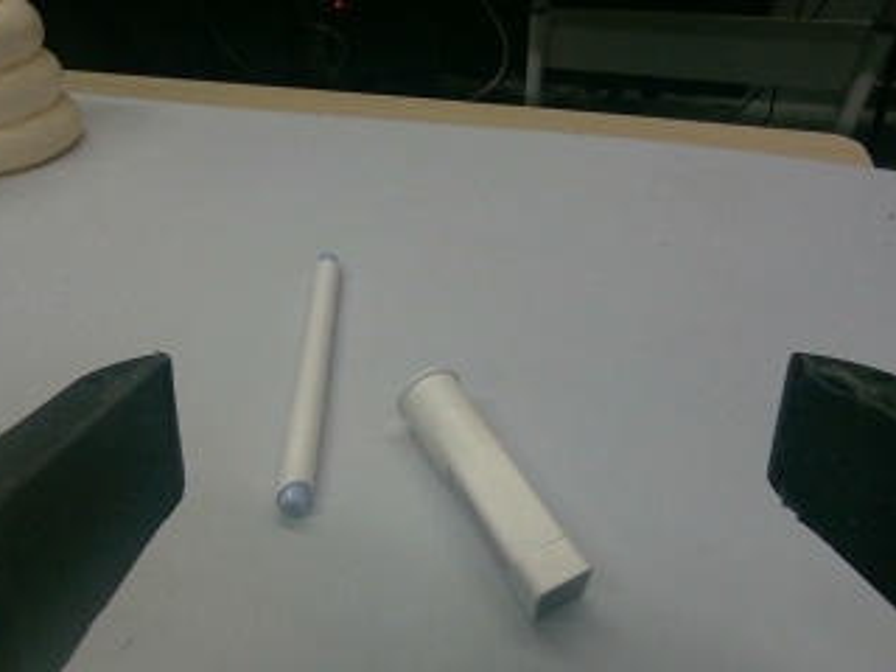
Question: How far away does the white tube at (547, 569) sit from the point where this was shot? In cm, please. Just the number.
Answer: 16.7

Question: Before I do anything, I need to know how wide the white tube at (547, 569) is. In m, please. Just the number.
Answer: 0.019

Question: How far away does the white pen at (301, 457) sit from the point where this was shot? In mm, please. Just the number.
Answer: 214

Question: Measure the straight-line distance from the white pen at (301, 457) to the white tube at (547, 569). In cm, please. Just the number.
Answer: 9.3

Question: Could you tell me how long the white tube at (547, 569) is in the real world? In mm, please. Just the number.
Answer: 87

